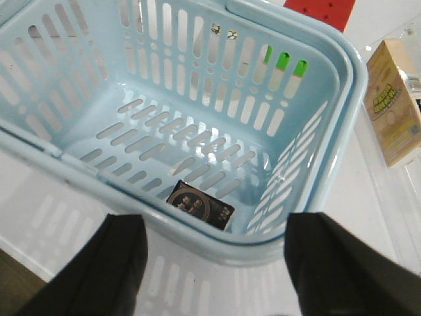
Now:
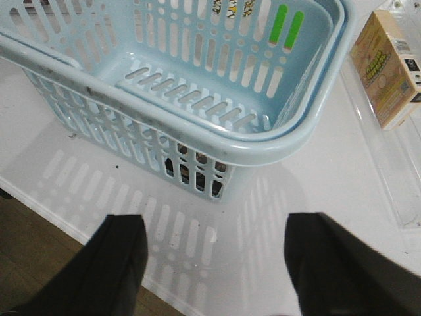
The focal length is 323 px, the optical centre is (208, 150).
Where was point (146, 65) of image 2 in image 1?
[140, 96]
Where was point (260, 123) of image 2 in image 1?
[260, 162]
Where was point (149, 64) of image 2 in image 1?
[143, 95]
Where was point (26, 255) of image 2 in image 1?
hidden
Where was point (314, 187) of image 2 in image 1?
hidden
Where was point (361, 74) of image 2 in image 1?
[368, 104]
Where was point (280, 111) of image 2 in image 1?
[281, 153]
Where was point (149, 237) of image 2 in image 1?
[142, 295]
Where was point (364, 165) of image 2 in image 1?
[369, 208]
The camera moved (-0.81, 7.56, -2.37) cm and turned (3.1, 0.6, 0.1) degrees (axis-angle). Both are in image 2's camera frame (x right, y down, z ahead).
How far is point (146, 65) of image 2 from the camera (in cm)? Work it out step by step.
In image 1: (140, 96)
Lens distortion: small
With the camera's turn undone = (140, 96) rotated by (-3.1, -0.6, -0.1) degrees = (137, 114)
Parallax in y = 114 − 65 = 49 px
Pixels from centre = 114 − 150 = -36 px
Depth = (focal length × move down − pixels from centre × move ahead) / parallax = (323 × 7.56 − (-36) × (-2.37)) / 49 = (2441.88 − 85.32) / 49 = 2356.56 / 49 = 48.1 cm
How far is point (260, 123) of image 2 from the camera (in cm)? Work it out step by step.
In image 1: (260, 162)
Lens distortion: small
With the camera's turn undone = (260, 162) rotated by (-3.1, -0.6, -0.1) degrees = (257, 179)
Parallax in y = 179 − 123 = 56 px
Pixels from centre = 179 − 150 = 29 px
Depth = (focal length × move down − pixels from centre × move ahead) / parallax = (323 × 7.56 − 29 × (-2.37)) / 56 = (2441.88 − (-68.73)) / 56 = 2510.61 / 56 = 44.8 cm
